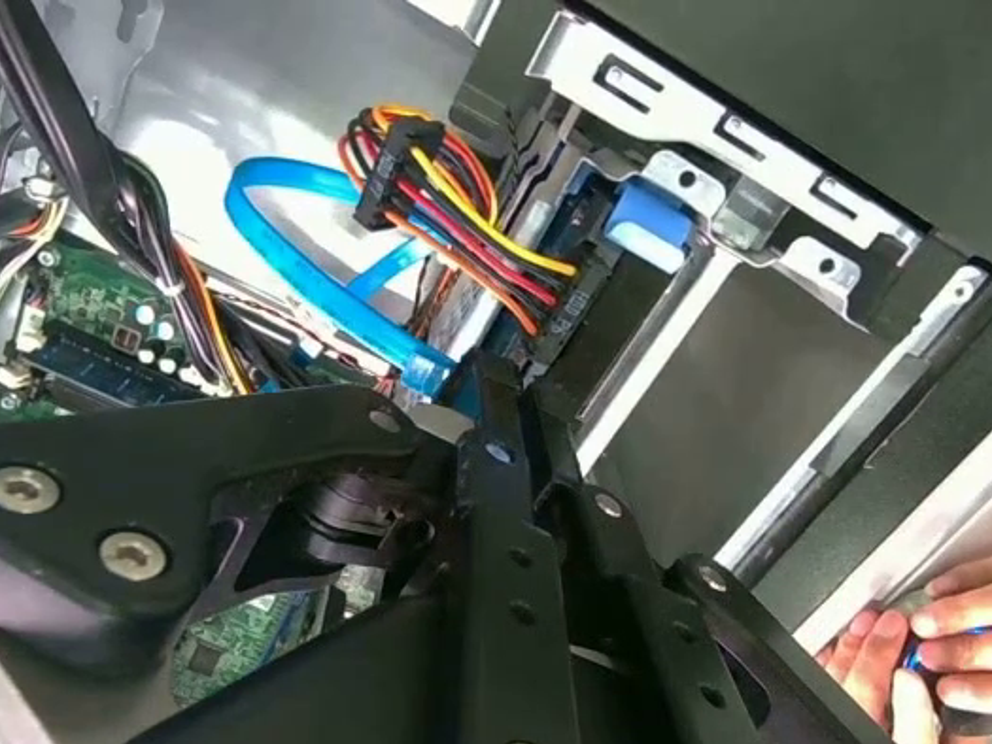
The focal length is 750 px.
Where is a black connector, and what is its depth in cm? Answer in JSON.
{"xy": [409, 133], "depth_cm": 15.3}
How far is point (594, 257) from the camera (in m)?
0.15
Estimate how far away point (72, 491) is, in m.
0.07
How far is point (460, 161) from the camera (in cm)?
19.4
